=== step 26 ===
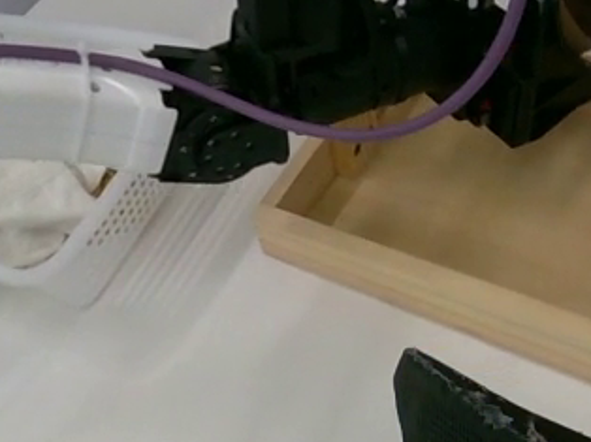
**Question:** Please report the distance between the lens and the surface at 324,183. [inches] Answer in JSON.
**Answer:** {"value_in": 24.6}

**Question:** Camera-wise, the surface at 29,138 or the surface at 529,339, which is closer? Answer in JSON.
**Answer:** {"value": "surface at 29,138"}

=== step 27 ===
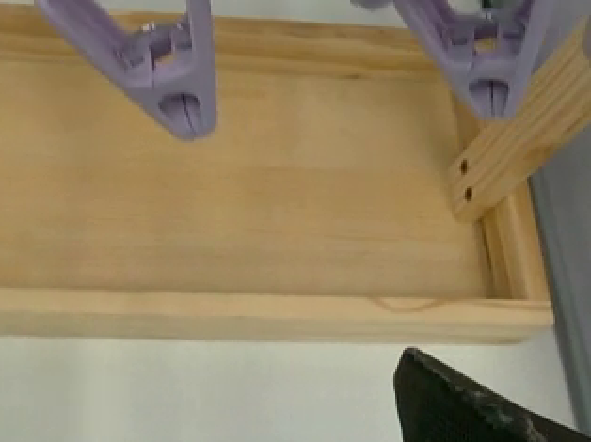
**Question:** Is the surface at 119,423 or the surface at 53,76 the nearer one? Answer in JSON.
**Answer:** {"value": "surface at 119,423"}

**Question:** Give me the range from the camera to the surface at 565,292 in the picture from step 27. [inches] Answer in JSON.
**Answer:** {"value_in": 24.8}

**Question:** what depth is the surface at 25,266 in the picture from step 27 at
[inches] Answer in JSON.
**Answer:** {"value_in": 19.1}

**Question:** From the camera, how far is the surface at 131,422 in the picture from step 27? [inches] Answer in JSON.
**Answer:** {"value_in": 18.2}

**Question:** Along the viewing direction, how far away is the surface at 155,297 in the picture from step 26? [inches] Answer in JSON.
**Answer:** {"value_in": 23.7}

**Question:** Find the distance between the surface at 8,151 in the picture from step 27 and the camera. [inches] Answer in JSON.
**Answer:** {"value_in": 20.4}

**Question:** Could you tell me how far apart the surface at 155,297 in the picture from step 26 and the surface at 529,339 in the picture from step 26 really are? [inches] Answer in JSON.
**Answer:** {"value_in": 11.3}

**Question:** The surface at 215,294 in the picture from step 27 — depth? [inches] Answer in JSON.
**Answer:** {"value_in": 18.2}

